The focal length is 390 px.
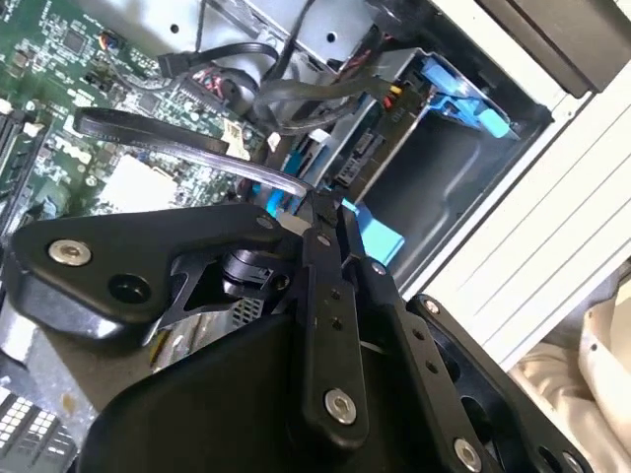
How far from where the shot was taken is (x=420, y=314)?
11.1 centimetres

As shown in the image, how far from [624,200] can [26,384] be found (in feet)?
1.578

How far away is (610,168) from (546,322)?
0.179m

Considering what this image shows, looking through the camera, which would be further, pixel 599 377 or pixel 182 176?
pixel 599 377

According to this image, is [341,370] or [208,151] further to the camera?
[208,151]

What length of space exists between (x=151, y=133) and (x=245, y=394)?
11.2 centimetres

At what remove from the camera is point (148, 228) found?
85 mm

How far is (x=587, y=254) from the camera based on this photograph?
40.5 centimetres

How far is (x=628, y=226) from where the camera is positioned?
15.60 inches

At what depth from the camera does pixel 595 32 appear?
0.155 m

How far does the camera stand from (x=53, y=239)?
0.227 feet

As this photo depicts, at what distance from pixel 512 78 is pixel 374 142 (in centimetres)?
6.2

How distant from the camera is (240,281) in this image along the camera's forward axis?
106mm

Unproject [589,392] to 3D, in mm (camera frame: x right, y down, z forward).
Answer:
(479, 274, 673)

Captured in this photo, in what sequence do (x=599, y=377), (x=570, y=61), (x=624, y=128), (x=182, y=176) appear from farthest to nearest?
(x=599, y=377) → (x=624, y=128) → (x=182, y=176) → (x=570, y=61)

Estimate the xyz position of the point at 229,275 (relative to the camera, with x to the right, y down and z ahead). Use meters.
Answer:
(-0.023, 0.011, 0.105)

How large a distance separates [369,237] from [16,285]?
0.156 metres

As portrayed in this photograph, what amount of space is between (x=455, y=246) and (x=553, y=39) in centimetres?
9.5

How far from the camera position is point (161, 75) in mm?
256

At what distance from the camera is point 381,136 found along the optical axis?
0.600 feet

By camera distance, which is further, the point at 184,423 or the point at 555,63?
the point at 555,63

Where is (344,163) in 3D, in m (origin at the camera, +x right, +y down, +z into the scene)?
(0.015, -0.035, 0.187)

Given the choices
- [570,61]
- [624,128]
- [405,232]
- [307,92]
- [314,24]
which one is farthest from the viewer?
[624,128]
